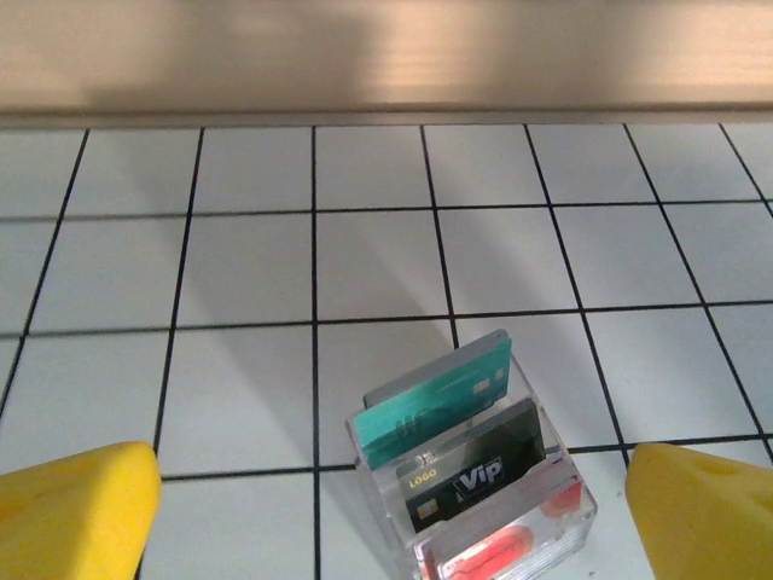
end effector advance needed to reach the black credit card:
11 cm
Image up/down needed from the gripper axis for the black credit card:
down
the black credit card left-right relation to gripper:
right
